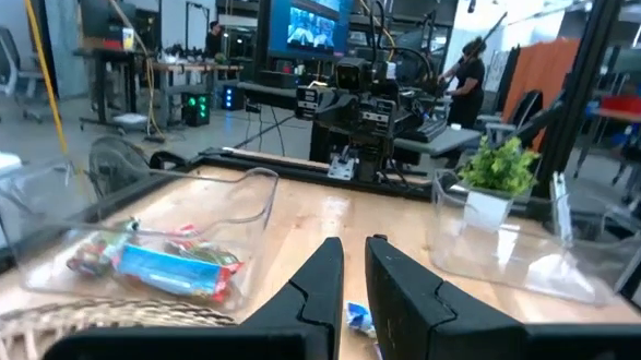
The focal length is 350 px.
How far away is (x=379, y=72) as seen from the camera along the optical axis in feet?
2.14

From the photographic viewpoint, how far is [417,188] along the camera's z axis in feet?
2.66

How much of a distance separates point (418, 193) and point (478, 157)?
171 millimetres

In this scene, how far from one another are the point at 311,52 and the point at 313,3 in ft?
0.61

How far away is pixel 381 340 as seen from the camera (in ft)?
0.28

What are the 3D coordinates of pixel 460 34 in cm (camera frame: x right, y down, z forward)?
(179.3, -186.9, 455.1)

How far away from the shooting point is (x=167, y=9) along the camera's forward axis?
4555mm

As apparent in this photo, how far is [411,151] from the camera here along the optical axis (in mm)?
1078

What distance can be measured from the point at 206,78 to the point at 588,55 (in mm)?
4719

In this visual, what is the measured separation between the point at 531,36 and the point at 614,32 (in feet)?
14.79

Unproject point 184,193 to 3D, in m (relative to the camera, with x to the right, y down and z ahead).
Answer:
(-0.243, 0.024, 0.627)

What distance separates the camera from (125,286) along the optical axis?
36.0 cm

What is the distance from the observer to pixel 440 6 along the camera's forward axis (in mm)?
4527

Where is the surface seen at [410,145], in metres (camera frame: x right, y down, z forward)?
(0.269, -0.103, 1.067)

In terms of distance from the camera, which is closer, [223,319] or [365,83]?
[223,319]

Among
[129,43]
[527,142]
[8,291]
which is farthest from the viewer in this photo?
[129,43]

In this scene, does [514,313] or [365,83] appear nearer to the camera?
[514,313]

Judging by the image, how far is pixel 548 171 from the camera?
71.6cm

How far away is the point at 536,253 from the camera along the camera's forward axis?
46.3 centimetres

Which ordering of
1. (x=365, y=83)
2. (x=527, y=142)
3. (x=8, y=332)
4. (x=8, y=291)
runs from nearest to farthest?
(x=8, y=332) → (x=8, y=291) → (x=365, y=83) → (x=527, y=142)

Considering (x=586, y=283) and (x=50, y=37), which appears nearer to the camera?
(x=586, y=283)

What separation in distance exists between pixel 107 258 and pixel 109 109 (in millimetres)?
4549

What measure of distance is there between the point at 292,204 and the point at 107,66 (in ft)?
14.53
